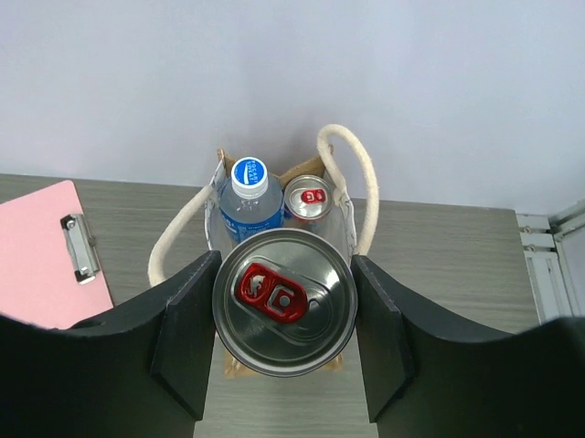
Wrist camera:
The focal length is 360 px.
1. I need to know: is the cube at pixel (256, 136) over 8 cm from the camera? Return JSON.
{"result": null}
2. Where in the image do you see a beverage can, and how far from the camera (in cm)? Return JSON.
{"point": [284, 315], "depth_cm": 12.0}
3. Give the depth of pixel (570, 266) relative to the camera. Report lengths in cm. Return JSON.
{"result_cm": 53.7}
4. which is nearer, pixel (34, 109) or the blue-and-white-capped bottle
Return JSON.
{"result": "blue-and-white-capped bottle"}
